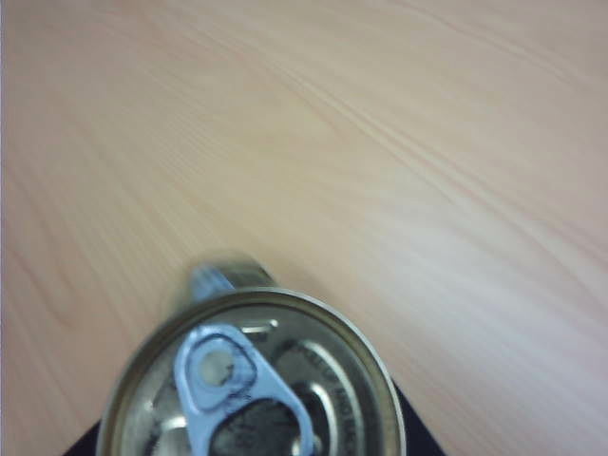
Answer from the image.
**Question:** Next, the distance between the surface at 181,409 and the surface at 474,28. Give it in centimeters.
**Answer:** 37.9 cm

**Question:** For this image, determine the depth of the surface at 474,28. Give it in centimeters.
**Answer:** 36.0 cm

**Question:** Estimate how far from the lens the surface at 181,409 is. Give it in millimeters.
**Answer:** 80 mm

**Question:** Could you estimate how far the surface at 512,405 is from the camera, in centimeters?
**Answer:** 18.8 cm

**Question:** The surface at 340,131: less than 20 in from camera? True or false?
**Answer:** true

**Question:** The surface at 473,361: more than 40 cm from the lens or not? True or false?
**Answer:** false

